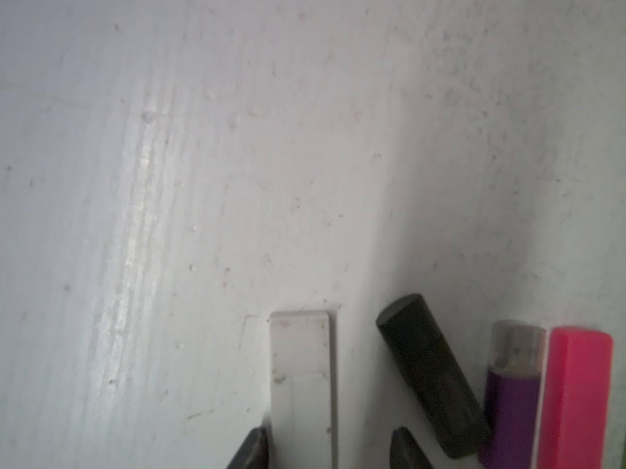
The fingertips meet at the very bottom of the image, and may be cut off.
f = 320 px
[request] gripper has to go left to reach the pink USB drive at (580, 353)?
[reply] No.
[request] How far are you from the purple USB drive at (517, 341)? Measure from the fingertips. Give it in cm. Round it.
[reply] 7
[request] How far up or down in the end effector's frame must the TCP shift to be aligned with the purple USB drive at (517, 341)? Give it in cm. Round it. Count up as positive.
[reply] 2
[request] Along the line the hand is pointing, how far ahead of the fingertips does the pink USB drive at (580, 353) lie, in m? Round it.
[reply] 0.02
